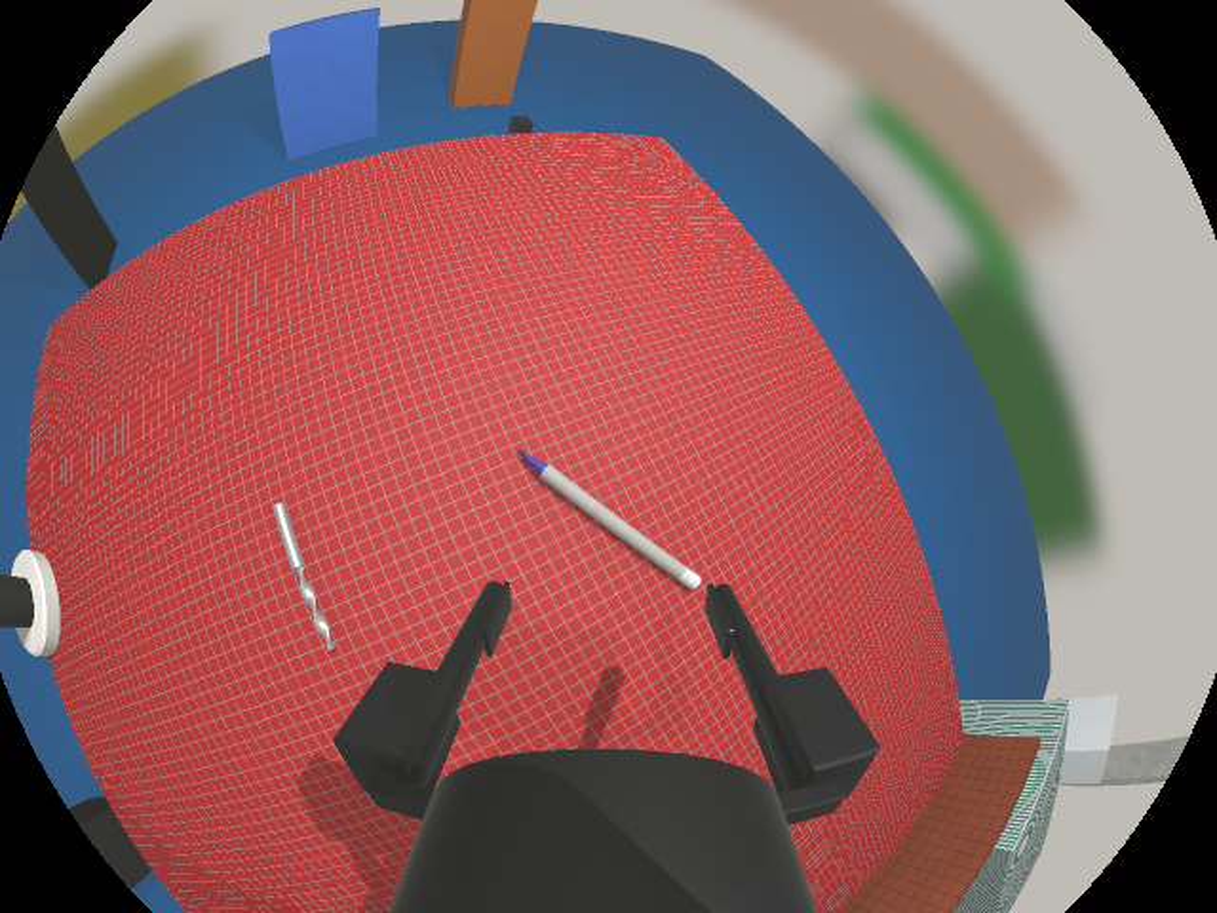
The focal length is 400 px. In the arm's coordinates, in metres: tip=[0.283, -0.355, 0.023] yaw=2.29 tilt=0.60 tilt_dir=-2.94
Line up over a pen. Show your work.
Pen: pixel (613, 522)
Going straight down, the gripper lands at: (564, 593)
Gap right in the image ~ 0.027 m
Gap up in the image ~ 0.045 m
Image right, in the arm's axes = (cos(yaw), sin(yaw)) = (cos(2.29), sin(2.29)) = (-0.659, 0.752)
Image up, in the arm's axes = (-sin(yaw), cos(yaw)) = (-0.752, -0.659)
Move = gap right * image right + gap up * image up = 0.027 * (-0.659, 0.752) + 0.045 * (-0.752, -0.659) = (-0.052, -0.009) m
Goal = tip + move = (0.283, -0.355) + (-0.052, -0.009) = (0.231, -0.364) m
Distance to move = sqrt((-0.052)**2 + (-0.009)**2) = 0.053 m
Lined up before moving (within 0.02 m)? 0.053 >= 0.02, so no
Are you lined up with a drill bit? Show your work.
Drill bit: pixel (299, 571)
Going straight down, the gripper lands at: (564, 593)
Gap right in the image ~ -0.161 m
Gap up in the image ~ -0.004 m
Image right, in the arm's axes = (cos(yaw), sin(yaw)) = (cos(2.29), sin(2.29)) = (-0.659, 0.752)
Image up, in the arm's axes = (-sin(yaw), cos(yaw)) = (-0.752, -0.659)
Move = gap right * image right + gap up * image up = -0.161 * (-0.659, 0.752) + (-0.004) * (-0.752, -0.659) = (0.109, -0.118) m
Goal = tip + move = (0.283, -0.355) + (0.109, -0.118) = (0.392, -0.473) m
Distance to move = sqrt(0.109**2 + (-0.118)**2) = 0.161 m
Lined up (within 0.02 m)? 0.161 >= 0.02, so no
